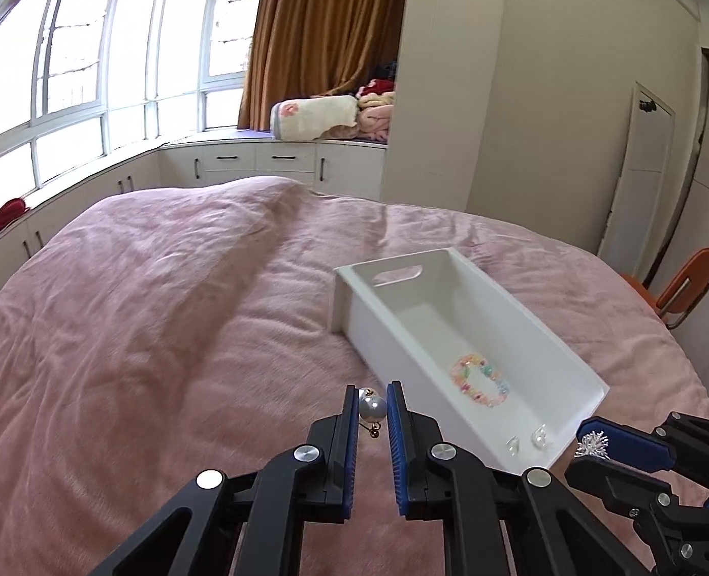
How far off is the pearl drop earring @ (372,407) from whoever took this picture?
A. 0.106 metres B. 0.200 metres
A. 0.106 metres
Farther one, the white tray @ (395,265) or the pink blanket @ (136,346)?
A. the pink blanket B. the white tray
B. the white tray
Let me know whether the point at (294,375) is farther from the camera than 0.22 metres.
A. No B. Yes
B. Yes
